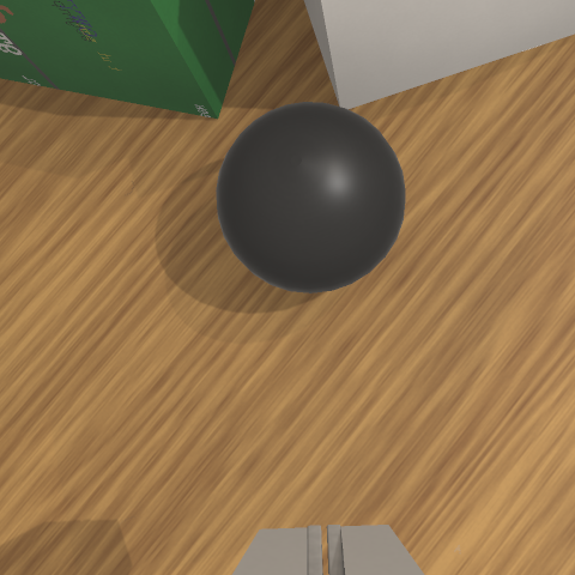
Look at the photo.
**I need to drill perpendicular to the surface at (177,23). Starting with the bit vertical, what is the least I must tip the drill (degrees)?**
90

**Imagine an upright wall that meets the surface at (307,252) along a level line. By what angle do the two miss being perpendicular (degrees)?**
50

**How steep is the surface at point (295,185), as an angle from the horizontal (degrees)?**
10

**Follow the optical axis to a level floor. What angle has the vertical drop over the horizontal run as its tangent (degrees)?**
74

